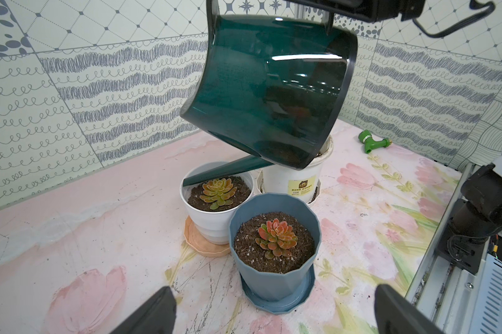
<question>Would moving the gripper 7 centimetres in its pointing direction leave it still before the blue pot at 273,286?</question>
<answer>yes</answer>
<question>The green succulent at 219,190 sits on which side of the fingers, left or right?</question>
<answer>left</answer>
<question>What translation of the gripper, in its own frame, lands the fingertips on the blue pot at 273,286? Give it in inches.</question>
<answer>left by 0.1, then down by 6.4, then forward by 5.1</answer>
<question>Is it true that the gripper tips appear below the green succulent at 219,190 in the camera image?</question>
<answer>yes</answer>
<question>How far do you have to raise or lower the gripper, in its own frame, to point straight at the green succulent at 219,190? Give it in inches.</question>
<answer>down by 3.8</answer>
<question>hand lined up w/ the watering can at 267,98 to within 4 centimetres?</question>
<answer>no</answer>
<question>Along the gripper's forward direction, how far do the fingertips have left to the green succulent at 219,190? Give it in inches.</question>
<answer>10.2</answer>
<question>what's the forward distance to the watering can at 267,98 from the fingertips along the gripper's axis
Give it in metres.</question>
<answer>0.156</answer>
